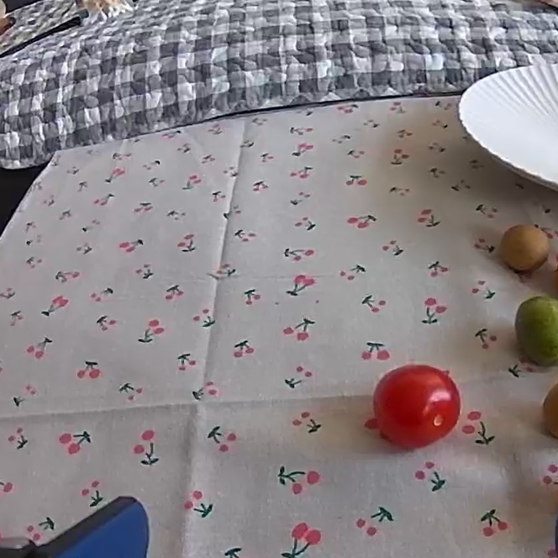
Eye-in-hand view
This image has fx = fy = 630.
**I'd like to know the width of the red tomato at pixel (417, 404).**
approximately 1.5 inches

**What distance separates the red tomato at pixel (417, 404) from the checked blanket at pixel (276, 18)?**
approximately 17.3 inches

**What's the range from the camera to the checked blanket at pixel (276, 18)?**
approximately 20.6 inches

